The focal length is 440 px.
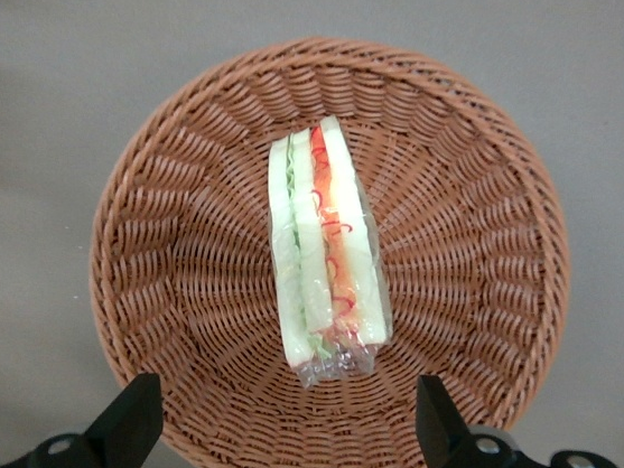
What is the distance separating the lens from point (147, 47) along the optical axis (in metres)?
0.305

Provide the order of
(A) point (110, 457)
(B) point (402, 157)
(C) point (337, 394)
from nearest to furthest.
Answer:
(A) point (110, 457), (B) point (402, 157), (C) point (337, 394)

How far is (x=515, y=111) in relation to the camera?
297mm

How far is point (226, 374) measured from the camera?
31.8 centimetres

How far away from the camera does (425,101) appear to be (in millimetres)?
256

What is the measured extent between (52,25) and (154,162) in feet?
0.446

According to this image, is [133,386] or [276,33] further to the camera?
[276,33]

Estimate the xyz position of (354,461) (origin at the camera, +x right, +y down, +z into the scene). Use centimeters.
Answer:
(2.9, 15.7, 29.4)

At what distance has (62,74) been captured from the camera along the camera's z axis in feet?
1.016

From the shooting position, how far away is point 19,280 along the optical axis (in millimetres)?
329

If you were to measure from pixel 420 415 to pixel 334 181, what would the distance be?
12.3 centimetres

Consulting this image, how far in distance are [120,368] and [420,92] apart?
0.253 m

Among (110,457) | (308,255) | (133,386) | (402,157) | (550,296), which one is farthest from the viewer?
(402,157)

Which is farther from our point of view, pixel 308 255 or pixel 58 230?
pixel 58 230

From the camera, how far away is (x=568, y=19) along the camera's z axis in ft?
0.947

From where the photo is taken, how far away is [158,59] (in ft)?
1.002

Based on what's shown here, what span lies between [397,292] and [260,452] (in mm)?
146

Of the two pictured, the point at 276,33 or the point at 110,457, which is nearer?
the point at 110,457

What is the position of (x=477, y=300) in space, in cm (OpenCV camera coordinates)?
(11.7, 4.7, 30.1)

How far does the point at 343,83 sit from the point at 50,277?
0.838 ft

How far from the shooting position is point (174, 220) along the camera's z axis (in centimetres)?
30.4

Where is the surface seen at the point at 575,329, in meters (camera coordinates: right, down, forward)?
(0.195, 0.071, 0.314)

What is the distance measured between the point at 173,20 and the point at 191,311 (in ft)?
0.664
